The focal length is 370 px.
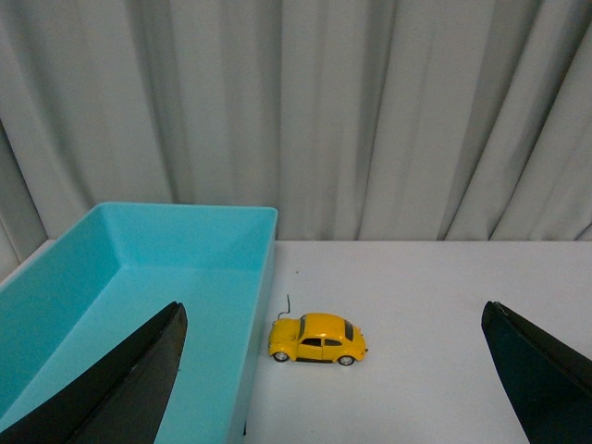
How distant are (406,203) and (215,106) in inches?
12.03

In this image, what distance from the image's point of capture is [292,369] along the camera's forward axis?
393 millimetres

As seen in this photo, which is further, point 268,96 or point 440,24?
point 268,96

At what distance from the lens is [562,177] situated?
530 millimetres

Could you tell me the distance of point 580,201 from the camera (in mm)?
561

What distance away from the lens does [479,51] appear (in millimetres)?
429

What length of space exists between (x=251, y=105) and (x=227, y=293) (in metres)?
0.247

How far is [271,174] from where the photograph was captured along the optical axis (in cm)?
53.4

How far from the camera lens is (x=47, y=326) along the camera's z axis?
1.305 feet

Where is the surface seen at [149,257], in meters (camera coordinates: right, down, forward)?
(-0.209, 0.043, 0.526)

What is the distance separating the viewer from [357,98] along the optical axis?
1.548ft

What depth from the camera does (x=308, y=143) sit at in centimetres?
50.1

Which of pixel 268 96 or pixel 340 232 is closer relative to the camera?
pixel 268 96

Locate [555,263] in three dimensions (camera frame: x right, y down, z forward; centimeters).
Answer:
(39.9, 5.5, 56.2)

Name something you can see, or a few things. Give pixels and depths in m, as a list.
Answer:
- yellow beetle toy (319, 338): 0.379 m
- table (444, 306): 0.479 m
- blue box (263, 278): 0.381 m

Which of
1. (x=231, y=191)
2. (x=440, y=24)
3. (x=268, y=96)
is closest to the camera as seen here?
(x=440, y=24)

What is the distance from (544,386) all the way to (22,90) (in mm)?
581

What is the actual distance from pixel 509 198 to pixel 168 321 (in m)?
0.602
